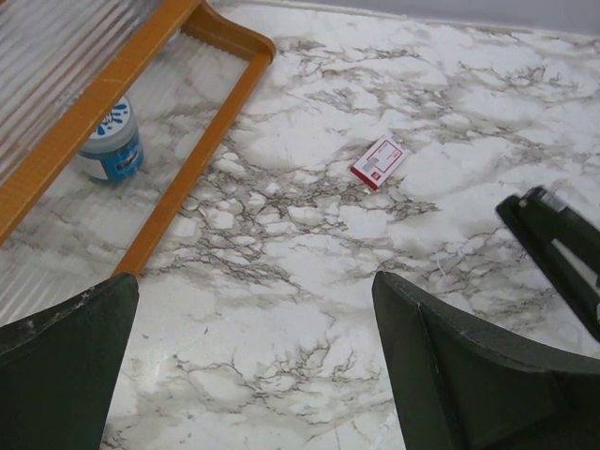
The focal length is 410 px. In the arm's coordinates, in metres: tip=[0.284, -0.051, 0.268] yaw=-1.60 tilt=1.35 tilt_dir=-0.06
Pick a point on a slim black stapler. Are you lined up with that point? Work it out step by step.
Slim black stapler: pixel (563, 243)
Where the gripper would land if it went straight down: (226, 374)
Offset right in the picture ~ 0.277 m
Offset up in the picture ~ 0.095 m
Picture right, in the arm's axes = (cos(yaw), sin(yaw)) = (cos(-1.60), sin(-1.60)) = (-0.029, -1.000)
Picture up, in the arm's axes = (-sin(yaw), cos(yaw)) = (1.000, -0.029)
Move = offset right * picture right + offset up * picture up = 0.277 * (-0.029, -1.000) + 0.095 * (1.000, -0.029) = (0.087, -0.280) m
Goal = tip + move = (0.284, -0.051) + (0.087, -0.280) = (0.371, -0.331) m
Distance to move = sqrt(0.087**2 + (-0.280)**2) = 0.293 m
Lined up (within 0.02 m)? 0.293 >= 0.02, so no
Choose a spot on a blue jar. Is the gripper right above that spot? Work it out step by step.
Blue jar: pixel (111, 152)
Where the gripper would land if it went straight down: (226, 374)
Offset right in the picture ~ -0.119 m
Offset up in the picture ~ 0.182 m
Picture right, in the arm's axes = (cos(yaw), sin(yaw)) = (cos(-1.60), sin(-1.60)) = (-0.029, -1.000)
Picture up, in the arm's axes = (-sin(yaw), cos(yaw)) = (1.000, -0.029)
Move = offset right * picture right + offset up * picture up = -0.119 * (-0.029, -1.000) + 0.182 * (1.000, -0.029) = (0.185, 0.114) m
Goal = tip + move = (0.284, -0.051) + (0.185, 0.114) = (0.469, 0.063) m
Distance to move = sqrt(0.185**2 + 0.114**2) = 0.217 m
Lined up (within 0.02 m)? 0.217 >= 0.02, so no
